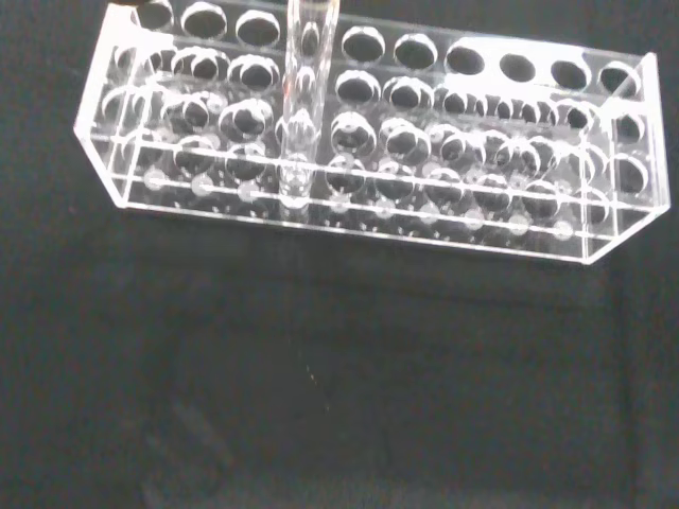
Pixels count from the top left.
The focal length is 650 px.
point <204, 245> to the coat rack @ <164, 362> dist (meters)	Not in the image.
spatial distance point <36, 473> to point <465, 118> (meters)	0.252
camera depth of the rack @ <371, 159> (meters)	0.290
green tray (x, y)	No green tray visible.
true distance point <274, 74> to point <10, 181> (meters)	0.146
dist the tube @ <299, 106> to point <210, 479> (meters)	0.170
